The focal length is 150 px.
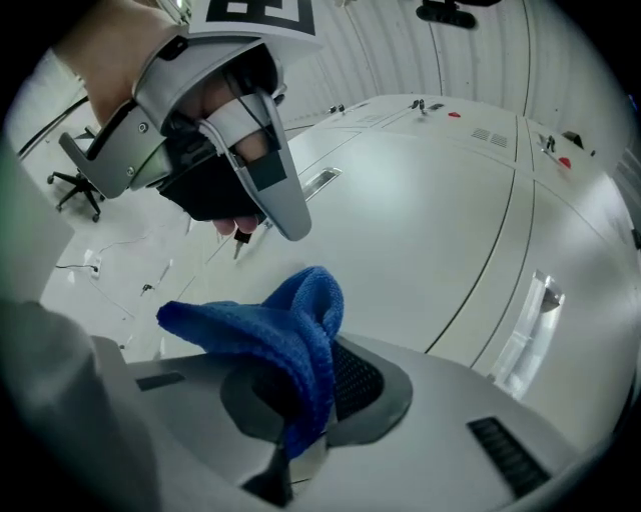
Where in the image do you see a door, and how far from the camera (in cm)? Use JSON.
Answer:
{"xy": [422, 231], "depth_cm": 12.0}

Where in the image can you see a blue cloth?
(276, 336)

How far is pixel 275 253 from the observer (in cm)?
18.1

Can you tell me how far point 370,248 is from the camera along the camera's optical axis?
0.436ft

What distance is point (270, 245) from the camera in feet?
0.632

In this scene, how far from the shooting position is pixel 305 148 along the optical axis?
1.082 ft

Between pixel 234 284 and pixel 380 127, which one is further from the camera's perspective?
pixel 380 127

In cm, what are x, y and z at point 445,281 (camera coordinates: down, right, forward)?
(2.0, 9.3, 9.5)

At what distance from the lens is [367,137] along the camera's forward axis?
0.248 metres

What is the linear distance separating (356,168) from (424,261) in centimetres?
16.6

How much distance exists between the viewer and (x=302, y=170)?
263mm

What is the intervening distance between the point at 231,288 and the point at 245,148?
17.9 cm

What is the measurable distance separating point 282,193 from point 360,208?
4.00 inches

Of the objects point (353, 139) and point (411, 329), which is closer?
point (411, 329)

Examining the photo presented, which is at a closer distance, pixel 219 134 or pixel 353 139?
pixel 219 134

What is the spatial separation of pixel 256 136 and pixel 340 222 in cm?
11.6

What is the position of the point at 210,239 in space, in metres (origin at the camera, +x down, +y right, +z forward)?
(-0.036, -0.249, 0.297)

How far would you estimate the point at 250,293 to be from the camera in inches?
6.58

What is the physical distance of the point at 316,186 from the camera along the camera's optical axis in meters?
0.213
